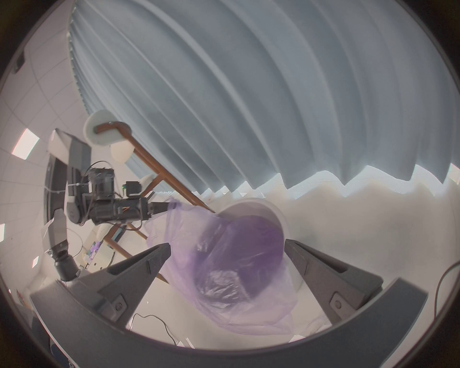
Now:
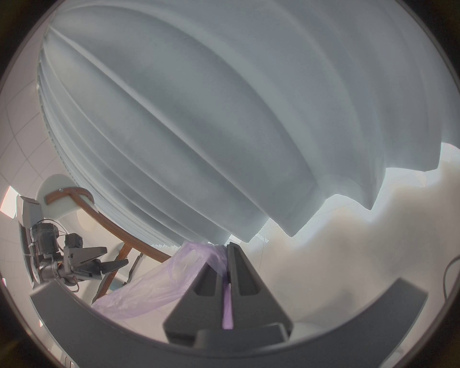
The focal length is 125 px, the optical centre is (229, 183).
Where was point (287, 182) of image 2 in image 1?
[294, 148]
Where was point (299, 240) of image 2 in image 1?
[291, 194]
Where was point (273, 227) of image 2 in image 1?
[277, 180]
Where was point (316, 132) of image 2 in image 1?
[319, 123]
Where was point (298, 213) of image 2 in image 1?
[296, 172]
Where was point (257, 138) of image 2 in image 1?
[283, 116]
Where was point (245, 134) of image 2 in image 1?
[277, 113]
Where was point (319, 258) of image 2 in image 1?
[302, 206]
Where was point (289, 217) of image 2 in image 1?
[289, 173]
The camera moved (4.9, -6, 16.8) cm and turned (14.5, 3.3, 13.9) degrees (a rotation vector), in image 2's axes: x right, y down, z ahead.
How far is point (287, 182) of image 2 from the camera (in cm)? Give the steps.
Match in image 1: (294, 148)
Lens distortion: too large to triangulate
Depth by eye: about 24.8 cm
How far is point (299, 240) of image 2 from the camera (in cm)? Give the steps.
Match in image 1: (291, 194)
Lens distortion: too large to triangulate
Depth by eye: about 31.1 cm
